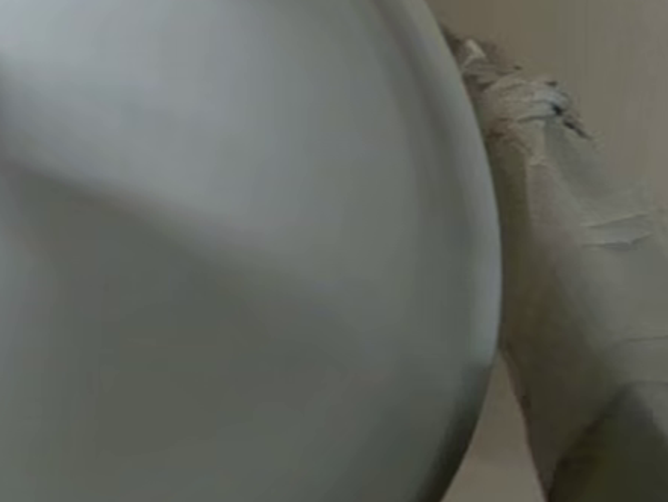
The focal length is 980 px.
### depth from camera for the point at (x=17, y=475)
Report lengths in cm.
15.5 cm

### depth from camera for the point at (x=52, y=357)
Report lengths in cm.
15.4 cm

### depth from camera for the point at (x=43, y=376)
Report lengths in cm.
15.5 cm

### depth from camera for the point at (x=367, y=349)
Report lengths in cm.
13.6 cm

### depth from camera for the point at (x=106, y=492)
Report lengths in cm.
15.4 cm

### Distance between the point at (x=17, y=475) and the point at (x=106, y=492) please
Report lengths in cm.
1.5 cm

